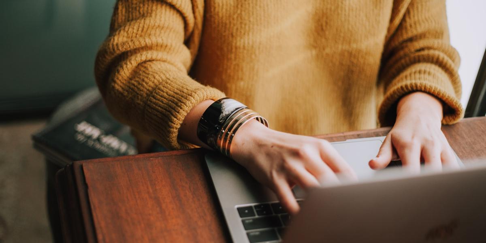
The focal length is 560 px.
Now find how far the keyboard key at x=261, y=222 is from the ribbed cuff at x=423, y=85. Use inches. The distance is about 12.5 in.
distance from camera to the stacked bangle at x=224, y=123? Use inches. It's about 24.6 in away.
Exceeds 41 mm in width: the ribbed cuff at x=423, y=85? Yes.
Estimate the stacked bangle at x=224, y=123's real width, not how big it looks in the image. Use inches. I'd say 2.5 in.
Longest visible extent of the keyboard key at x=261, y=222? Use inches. close to 1.4 in
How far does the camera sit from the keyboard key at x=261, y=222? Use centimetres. The keyboard key at x=261, y=222 sits about 55.0 cm away.
